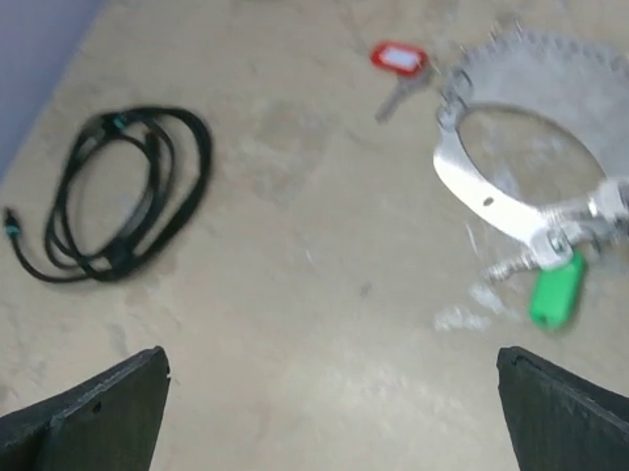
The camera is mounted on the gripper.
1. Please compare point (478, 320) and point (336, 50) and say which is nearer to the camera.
point (478, 320)
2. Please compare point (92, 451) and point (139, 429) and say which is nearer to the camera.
point (92, 451)
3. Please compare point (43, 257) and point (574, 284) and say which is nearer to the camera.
point (574, 284)
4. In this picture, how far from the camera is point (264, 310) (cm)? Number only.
40
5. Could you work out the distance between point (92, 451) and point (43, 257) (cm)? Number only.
50
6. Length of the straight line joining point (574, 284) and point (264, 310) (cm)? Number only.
20
